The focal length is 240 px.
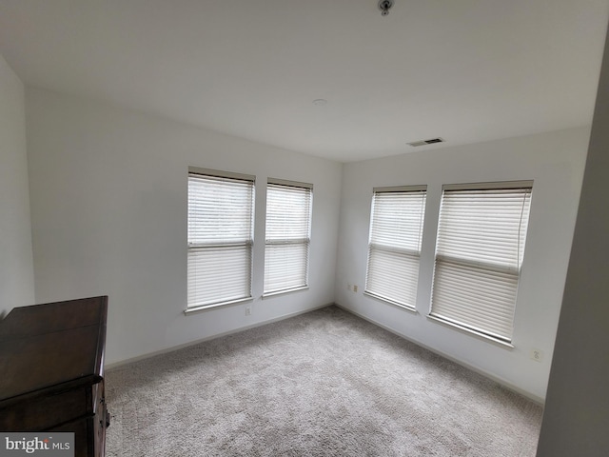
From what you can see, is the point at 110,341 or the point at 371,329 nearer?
the point at 110,341

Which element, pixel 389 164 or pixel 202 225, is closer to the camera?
pixel 202 225

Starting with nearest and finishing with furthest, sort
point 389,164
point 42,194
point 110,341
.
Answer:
1. point 42,194
2. point 110,341
3. point 389,164

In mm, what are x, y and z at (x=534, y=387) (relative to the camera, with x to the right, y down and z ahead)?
(2106, 1461, 2197)

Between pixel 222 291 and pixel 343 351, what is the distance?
1604 mm

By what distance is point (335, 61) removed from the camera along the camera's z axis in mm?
1343

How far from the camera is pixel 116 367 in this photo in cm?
229

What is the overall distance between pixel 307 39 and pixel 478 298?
2.83 m

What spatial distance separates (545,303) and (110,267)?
13.0 feet

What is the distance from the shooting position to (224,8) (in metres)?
1.03

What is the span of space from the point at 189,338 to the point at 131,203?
1.58m

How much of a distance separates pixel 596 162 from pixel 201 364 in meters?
2.97

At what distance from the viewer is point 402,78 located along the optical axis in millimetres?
1471

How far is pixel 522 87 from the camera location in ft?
4.85

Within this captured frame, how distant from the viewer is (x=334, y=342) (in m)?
2.97

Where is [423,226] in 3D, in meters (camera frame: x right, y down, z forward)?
(1.47, -0.03, 2.95)

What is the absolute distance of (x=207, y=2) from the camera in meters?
1.00

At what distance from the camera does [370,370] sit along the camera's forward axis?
8.05 ft

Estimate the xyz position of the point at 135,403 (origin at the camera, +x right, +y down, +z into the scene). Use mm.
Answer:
(-1348, 1394, 1914)

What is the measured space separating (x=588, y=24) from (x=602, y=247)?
111 cm

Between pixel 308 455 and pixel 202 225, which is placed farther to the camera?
pixel 202 225

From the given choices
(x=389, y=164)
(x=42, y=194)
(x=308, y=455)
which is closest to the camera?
(x=308, y=455)

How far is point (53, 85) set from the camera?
1.79 m
